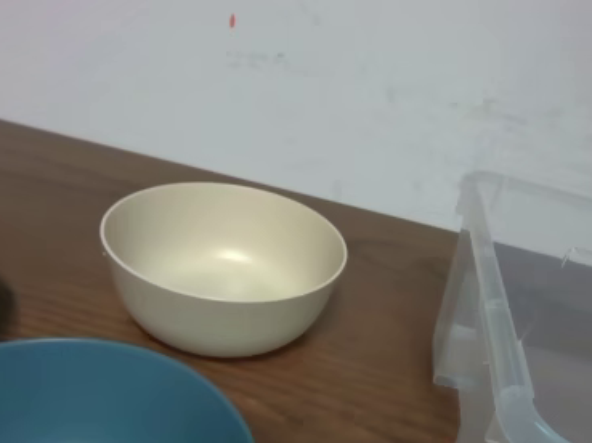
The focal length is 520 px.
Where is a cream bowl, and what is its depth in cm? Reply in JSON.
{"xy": [228, 257], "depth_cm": 43.9}
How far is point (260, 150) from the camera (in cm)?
58.8
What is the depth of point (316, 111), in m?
0.559
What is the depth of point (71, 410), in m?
0.264
